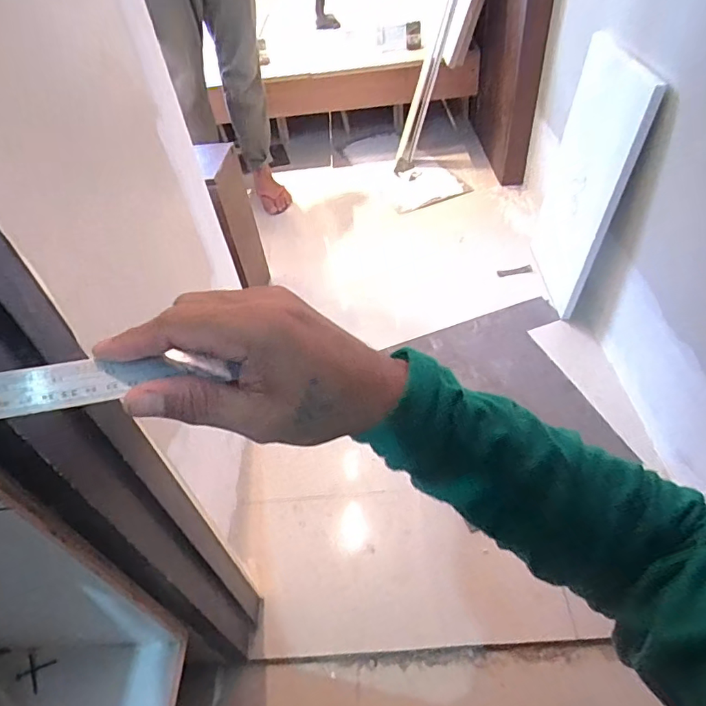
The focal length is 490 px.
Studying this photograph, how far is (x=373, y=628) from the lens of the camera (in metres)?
0.821

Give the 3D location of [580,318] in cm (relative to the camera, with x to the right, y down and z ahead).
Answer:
(55.9, -8.5, 121.2)

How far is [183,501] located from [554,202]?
1.150m

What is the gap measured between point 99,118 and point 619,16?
0.954 meters

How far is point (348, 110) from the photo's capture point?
6.686ft

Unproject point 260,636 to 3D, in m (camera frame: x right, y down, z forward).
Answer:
(-0.155, 0.474, 0.825)

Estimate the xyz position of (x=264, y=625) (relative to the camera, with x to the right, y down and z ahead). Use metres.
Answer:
(-0.150, 0.461, 0.836)

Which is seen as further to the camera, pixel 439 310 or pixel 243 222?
pixel 439 310

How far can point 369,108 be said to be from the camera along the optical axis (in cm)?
198.2

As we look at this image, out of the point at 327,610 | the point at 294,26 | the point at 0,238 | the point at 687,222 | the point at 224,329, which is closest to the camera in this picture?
the point at 224,329

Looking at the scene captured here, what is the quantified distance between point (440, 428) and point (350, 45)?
2024 millimetres

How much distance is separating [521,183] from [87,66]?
141.1 cm

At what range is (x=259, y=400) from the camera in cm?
25.5

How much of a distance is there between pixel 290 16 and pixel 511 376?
1.769 metres

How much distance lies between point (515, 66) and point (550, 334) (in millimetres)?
798

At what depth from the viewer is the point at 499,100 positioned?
1575mm

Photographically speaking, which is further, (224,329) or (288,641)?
(288,641)

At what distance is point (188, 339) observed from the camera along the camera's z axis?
245mm

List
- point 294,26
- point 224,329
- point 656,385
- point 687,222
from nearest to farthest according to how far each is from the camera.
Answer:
point 224,329 → point 687,222 → point 656,385 → point 294,26

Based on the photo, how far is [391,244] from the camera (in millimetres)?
1629

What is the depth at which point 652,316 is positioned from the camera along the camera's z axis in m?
0.958

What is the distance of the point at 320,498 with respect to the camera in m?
0.994

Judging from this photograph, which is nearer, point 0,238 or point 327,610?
point 0,238
